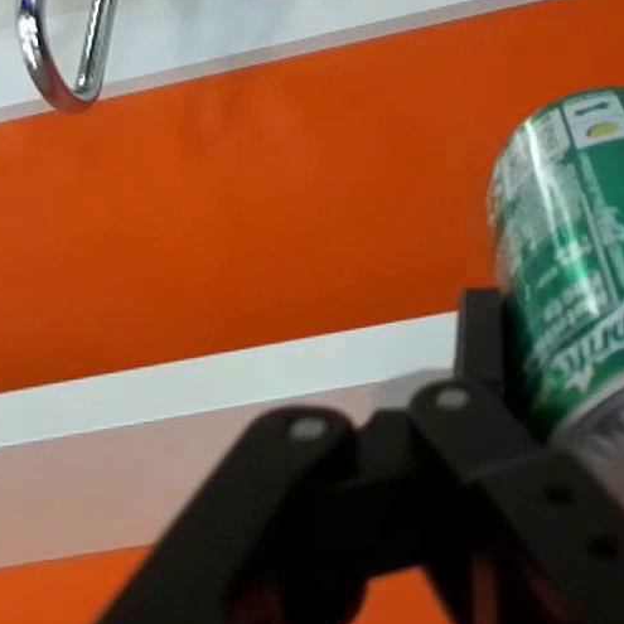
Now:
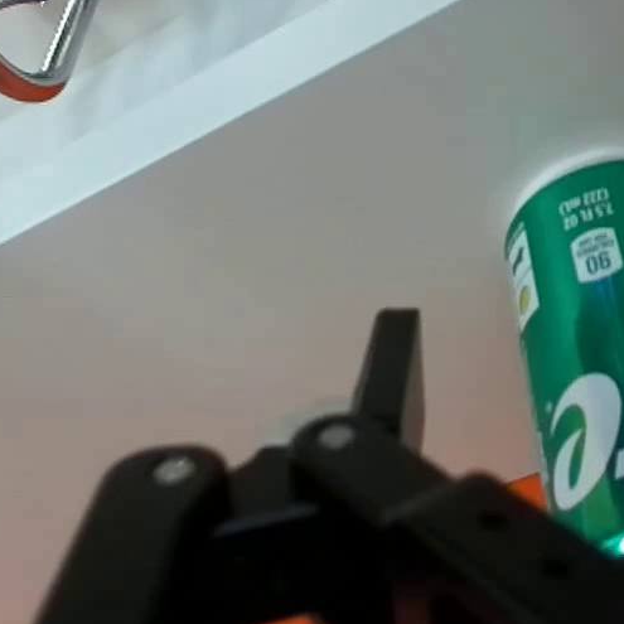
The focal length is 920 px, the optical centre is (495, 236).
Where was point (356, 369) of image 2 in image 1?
hidden
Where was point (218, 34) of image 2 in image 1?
[203, 31]
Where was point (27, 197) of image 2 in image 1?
[273, 376]
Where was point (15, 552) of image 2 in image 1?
[125, 516]
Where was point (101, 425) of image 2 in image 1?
hidden
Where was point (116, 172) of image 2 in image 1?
[341, 381]
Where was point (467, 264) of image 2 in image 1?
hidden
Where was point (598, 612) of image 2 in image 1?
on the gripper
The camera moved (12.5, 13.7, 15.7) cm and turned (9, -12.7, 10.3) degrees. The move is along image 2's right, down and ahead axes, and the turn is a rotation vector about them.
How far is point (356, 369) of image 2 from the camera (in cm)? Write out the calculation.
In image 1: hidden, so can't triangulate
Estimated depth ≈ 27.5 cm
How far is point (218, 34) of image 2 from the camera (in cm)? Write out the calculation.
In image 1: (203, 31)
Lens distortion: small
With the camera's turn undone = (203, 31) rotated by (-9, 12.7, -10.3) degrees = (402, 218)
Parallax in x = 402 - 218 = 184 px
Pixels from centre = 402 - 495 = -93 px
Depth = (focal length · move right - pixels from centre · move ahead) / parallax = (920 · 12.5 - (-93) · 15.7) / 184 = (11500 - (-1460.1)) / 184 = 12960.1 / 184 = 70.4 cm
